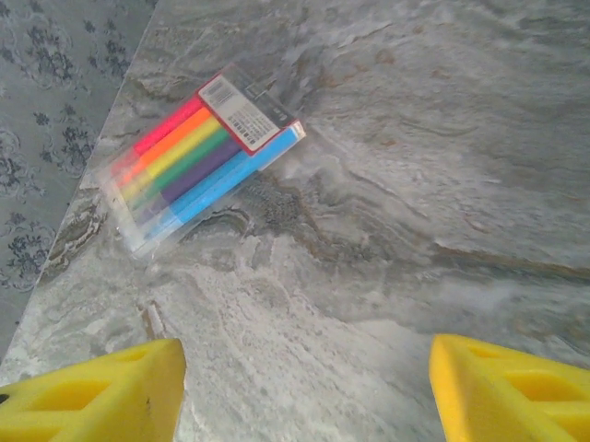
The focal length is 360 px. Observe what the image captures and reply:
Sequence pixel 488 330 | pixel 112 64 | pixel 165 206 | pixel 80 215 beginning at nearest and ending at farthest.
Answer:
pixel 488 330 → pixel 165 206 → pixel 80 215 → pixel 112 64

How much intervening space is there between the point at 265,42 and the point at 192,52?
71 mm

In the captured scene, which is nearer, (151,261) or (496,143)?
(496,143)

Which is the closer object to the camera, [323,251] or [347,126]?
[323,251]

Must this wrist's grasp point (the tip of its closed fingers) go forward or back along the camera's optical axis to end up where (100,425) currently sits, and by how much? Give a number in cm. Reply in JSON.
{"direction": "back", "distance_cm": 3.5}

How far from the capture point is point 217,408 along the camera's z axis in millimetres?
197

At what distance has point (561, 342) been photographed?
16.9 cm

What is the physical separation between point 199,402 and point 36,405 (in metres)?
0.155

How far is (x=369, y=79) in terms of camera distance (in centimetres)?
25.9

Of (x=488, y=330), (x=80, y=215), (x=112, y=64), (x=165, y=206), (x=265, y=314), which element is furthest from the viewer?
(x=112, y=64)

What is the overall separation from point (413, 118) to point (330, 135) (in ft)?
0.183

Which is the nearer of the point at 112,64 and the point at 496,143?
the point at 496,143

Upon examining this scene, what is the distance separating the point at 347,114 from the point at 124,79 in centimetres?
21.9

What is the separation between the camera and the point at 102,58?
0.385 m

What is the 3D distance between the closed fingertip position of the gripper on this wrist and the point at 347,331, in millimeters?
108

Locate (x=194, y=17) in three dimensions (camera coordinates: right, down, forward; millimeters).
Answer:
(-101, -196, 343)

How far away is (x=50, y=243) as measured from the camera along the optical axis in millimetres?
338

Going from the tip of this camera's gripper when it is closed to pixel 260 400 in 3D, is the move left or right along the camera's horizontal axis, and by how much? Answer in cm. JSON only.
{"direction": "left", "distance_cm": 2.2}

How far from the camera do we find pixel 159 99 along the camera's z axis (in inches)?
12.17

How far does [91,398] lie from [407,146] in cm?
21.1

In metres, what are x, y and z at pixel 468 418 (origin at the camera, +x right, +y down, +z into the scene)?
(0.035, 0.040, 0.073)

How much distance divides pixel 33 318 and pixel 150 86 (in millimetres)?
208

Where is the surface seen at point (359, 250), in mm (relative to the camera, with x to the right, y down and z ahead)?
(35, 17, 212)

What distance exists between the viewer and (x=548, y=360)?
7.3 cm

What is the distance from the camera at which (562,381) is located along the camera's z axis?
67 mm

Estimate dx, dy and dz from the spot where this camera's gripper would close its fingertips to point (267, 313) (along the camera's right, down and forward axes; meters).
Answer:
(-0.020, 0.019, 0.118)

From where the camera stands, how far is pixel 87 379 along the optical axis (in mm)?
71
